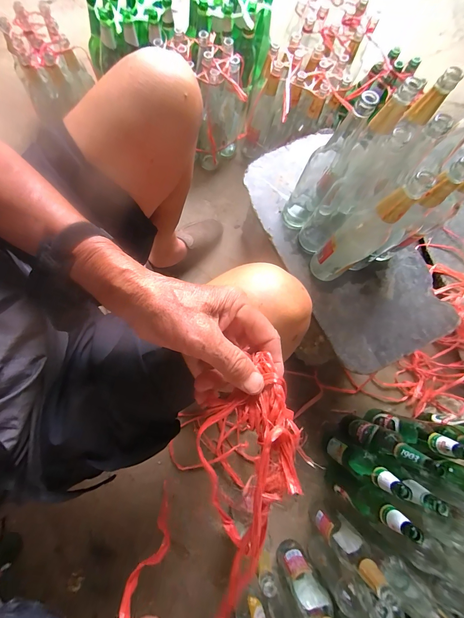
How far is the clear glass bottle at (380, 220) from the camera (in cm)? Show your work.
Endpoints: (315, 277), (434, 175)
Physical span ≈ 27.1 cm
Span in the image = √((434 − 315)² + (277 − 175)²) = 157 px
Focal length ≈ 270 px
Depth = focal length × physical span ÷ span in the image = 270 × 27.1 ÷ 157 = 46.6 cm
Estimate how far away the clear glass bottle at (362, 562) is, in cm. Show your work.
Endpoints: (320, 508), (398, 610)
Physical span ≈ 27.3 cm
Span in the image = √((398 − 320)² + (610 − 508)²) = 128 px
Depth = focal length × physical span ÷ span in the image = 270 × 27.3 ÷ 128 = 57.6 cm
